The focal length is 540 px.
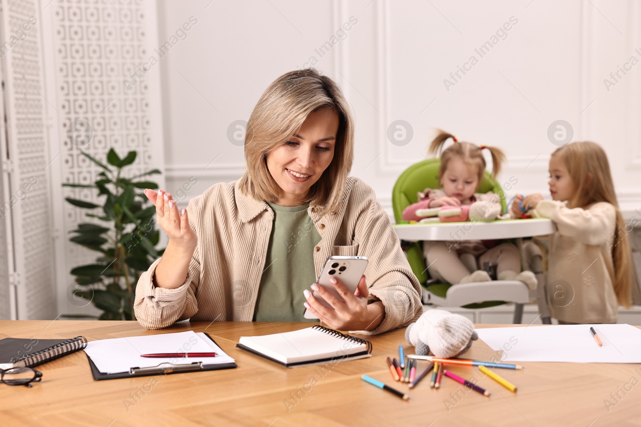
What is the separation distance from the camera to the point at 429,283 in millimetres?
2807

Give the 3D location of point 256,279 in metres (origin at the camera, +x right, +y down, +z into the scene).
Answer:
(-0.18, 0.19, 1.54)

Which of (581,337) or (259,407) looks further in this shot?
(581,337)

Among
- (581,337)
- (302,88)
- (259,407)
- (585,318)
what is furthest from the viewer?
(585,318)

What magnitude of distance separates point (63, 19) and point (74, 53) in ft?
0.65

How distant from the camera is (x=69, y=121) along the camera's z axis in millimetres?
3311

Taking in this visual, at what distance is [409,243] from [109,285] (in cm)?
173

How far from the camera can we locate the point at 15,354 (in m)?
1.10

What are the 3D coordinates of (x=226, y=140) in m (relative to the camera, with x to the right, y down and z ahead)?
(-0.62, -0.48, 3.55)

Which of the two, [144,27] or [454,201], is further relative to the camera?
[144,27]

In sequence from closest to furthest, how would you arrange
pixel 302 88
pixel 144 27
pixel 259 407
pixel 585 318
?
pixel 259 407
pixel 302 88
pixel 585 318
pixel 144 27

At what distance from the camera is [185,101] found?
3.51m

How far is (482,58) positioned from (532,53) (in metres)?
0.33

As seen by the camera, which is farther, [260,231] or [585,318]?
[585,318]

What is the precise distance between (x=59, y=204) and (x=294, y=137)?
2434 mm

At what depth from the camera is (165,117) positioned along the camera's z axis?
11.5ft

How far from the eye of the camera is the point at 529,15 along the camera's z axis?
351cm

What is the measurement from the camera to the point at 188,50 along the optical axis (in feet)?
11.4

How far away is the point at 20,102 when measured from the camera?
2932mm

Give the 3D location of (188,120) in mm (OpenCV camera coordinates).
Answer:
(-864, -609, 3516)

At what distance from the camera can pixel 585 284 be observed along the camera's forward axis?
259 centimetres

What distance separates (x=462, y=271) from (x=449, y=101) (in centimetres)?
135

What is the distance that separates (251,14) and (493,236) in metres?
2.12
